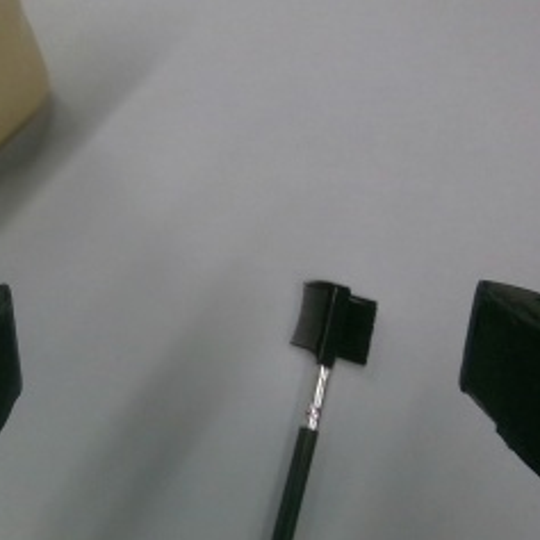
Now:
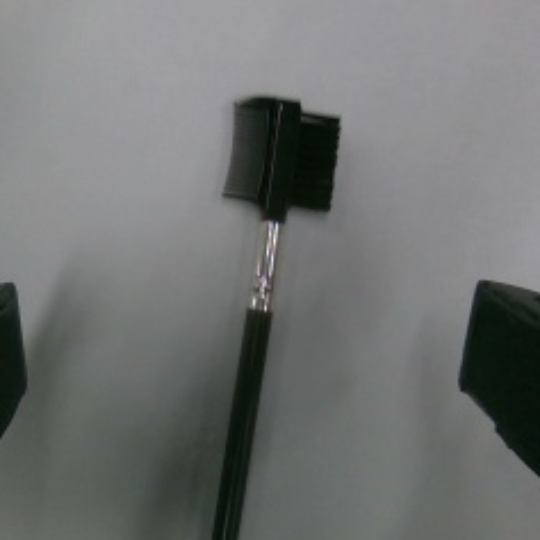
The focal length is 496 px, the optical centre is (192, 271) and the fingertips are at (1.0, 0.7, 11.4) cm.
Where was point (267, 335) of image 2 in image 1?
[314, 450]
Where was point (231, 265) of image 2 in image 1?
[291, 393]
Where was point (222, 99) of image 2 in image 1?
[296, 280]
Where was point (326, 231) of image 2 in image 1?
[364, 378]
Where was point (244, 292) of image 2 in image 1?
[299, 414]
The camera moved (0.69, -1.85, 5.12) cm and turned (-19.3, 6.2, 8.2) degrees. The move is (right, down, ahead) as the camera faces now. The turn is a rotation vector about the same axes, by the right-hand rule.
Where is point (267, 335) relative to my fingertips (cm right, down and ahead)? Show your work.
Match in image 1: (314, 450)
Lens distortion: small
Corrected for the turn = (314, 450) rotated by (19.3, -6.2, -8.2) degrees = (264, 261)
Shift in y = 261 − 335 = -74 px
Pixels from centre = 261 − 271 = -10 px
Depth = (focal length × move down − pixels from centre × move ahead) / shift = (496 × (-1.85) − (-10) × 5.12) / (-74) = (-917.6 − (-51.2)) / (-74) = -866.4 / (-74) = 11.7 cm
Right of the camera = (x − centre x) × depth / focal length = (267 − 192) × 11.7 / 496 = 1.8 cm
Down from the camera = (y − centre y) × depth / focal length = (335 − 271) × 11.7 / 496 = 1.5 cm
Offset = (right, down, depth) − fingertips = (1.8, 1.5, 11.7) − (1.0, 0.7, 11.4) = (0.8, 0.8, 0.3) cm
Between the fingers? yes
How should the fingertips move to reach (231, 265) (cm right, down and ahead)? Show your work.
Match in image 1: (291, 393)
Lens distortion: small
Corrected for the turn = (291, 393) rotated by (19.3, -6.2, -8.2) degrees = (238, 212)
Shift in y = 212 − 265 = -53 px
Pixels from centre = 212 − 271 = -59 px
Depth = (focal length × move down − pixels from centre × move ahead) / shift = (496 × (-1.85) − (-59) × 5.12) / (-53) = (-917.6 − (-302.08)) / (-53) = -615.52 / (-53) = 11.6 cm
Right of the camera = (x − centre x) × depth / focal length = (231 − 192) × 11.6 / 496 = 0.9 cm
Down from the camera = (y − centre y) × depth / focal length = (265 − 271) × 11.6 / 496 = -0.1 cm
Offset = (right, down, depth) − fingertips = (0.9, -0.1, 11.6) − (1.0, 0.7, 11.4) = (-0.1, -0.8, 0.2) cm
Between the fingers? maybe
